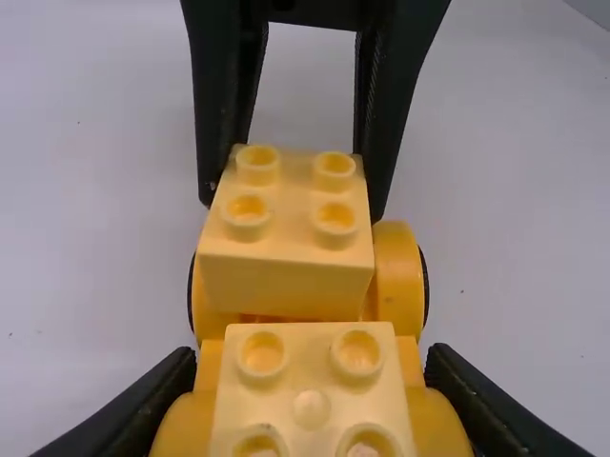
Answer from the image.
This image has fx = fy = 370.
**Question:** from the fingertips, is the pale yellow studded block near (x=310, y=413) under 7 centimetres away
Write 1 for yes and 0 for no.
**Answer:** 1

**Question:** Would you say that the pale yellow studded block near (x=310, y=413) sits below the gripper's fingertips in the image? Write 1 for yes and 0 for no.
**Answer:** 1

